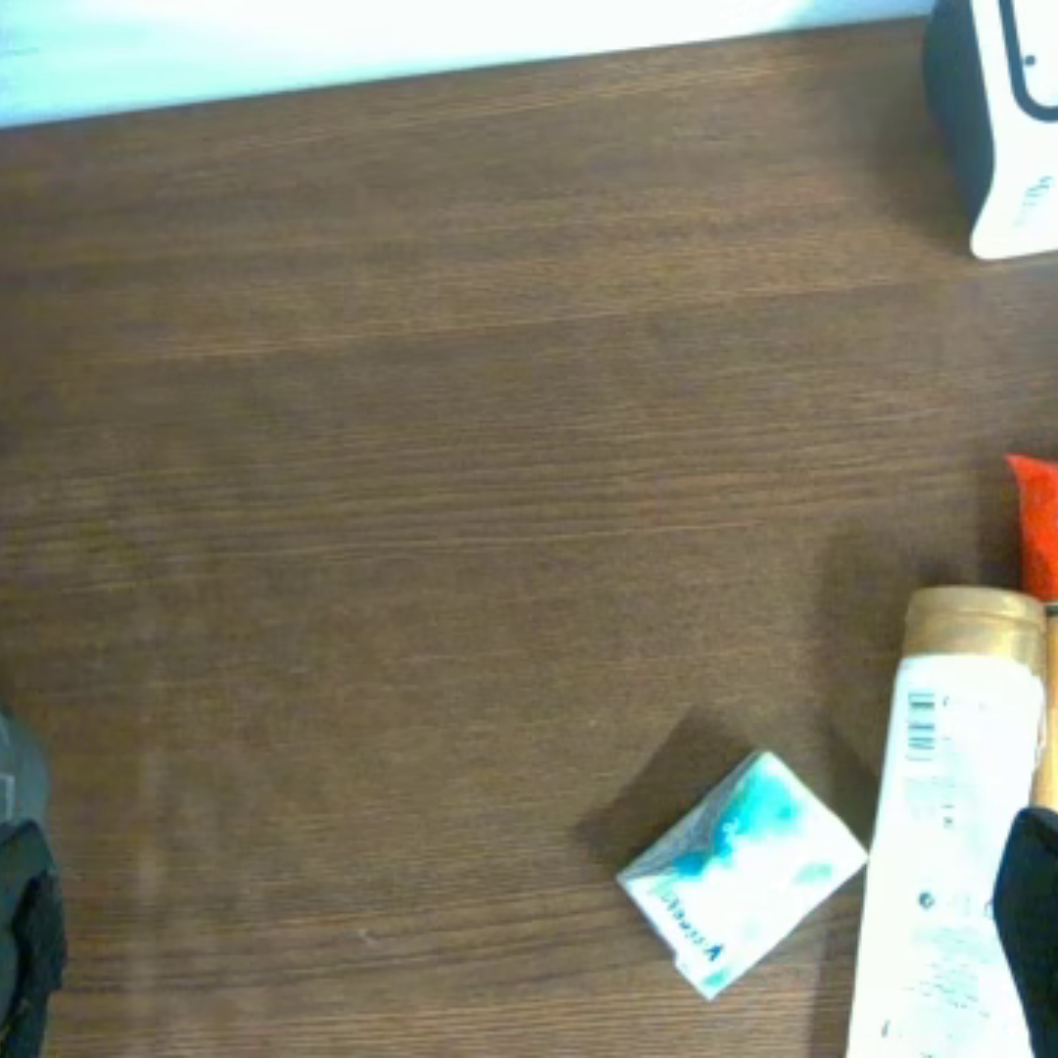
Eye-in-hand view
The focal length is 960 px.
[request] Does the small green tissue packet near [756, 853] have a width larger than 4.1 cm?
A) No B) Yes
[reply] B) Yes
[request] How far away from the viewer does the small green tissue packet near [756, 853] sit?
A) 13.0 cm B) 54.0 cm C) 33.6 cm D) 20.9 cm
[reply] C) 33.6 cm
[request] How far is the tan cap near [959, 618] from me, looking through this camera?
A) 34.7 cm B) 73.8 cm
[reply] A) 34.7 cm
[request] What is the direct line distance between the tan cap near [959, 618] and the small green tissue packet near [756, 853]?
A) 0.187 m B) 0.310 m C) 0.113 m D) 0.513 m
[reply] C) 0.113 m
